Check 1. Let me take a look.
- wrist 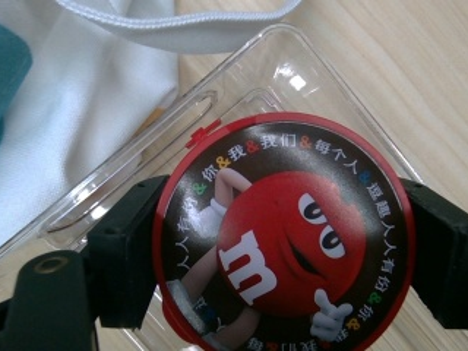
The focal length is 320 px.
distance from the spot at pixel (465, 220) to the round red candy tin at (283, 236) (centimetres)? Approx. 4.1 centimetres.
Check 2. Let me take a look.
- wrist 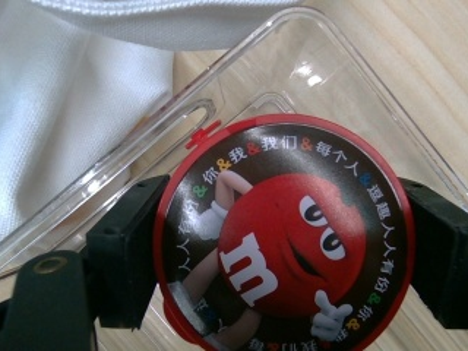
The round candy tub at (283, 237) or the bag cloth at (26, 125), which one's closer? The round candy tub.
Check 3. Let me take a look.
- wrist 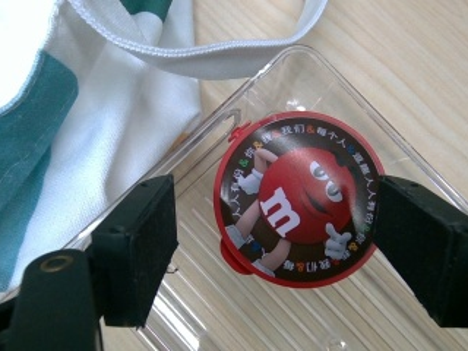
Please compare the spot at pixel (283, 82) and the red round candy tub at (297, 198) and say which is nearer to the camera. The red round candy tub at (297, 198).
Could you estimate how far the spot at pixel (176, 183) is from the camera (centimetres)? Approx. 19.3 centimetres.
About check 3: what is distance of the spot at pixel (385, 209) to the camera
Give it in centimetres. Approx. 8.9 centimetres.
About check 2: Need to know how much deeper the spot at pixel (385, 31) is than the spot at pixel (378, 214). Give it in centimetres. Approx. 8.4 centimetres.
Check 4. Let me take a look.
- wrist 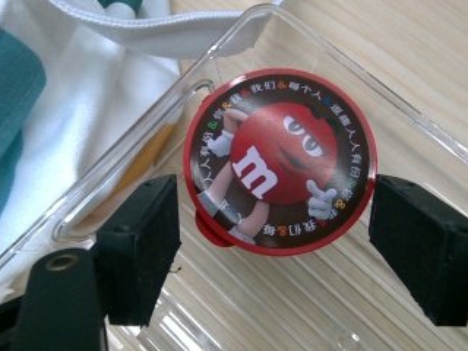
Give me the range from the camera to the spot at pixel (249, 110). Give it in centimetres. Approx. 8.7 centimetres.
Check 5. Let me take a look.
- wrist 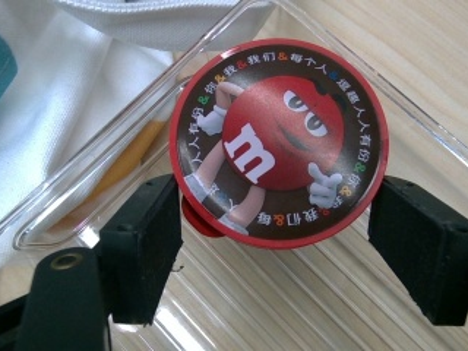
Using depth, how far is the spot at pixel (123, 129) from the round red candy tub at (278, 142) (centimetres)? Approx. 8.9 centimetres.
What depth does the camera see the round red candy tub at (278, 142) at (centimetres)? Approx. 7.7 centimetres.
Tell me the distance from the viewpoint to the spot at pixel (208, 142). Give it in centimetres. Approx. 7.9 centimetres.
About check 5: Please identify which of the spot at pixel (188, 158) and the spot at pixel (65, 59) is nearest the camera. The spot at pixel (188, 158).
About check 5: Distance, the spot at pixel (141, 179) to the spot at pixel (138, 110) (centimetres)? Approx. 4.0 centimetres.
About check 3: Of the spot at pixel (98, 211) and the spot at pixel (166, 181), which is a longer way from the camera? The spot at pixel (98, 211).
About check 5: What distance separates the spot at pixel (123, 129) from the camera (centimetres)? Approx. 14.2 centimetres.
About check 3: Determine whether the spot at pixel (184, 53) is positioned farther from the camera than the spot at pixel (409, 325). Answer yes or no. No.
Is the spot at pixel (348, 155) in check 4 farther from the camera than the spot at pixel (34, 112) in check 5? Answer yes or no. No.
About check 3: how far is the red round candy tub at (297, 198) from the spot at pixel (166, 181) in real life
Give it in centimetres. Approx. 4.6 centimetres.
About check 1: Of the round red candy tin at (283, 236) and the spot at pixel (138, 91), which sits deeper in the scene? The spot at pixel (138, 91).
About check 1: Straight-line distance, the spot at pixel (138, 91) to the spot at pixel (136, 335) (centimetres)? Approx. 13.6 centimetres.
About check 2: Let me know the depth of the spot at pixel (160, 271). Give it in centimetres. Approx. 7.6 centimetres.
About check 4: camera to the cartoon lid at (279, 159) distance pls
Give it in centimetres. Approx. 8.4 centimetres.
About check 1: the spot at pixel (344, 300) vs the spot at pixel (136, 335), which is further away The spot at pixel (136, 335).
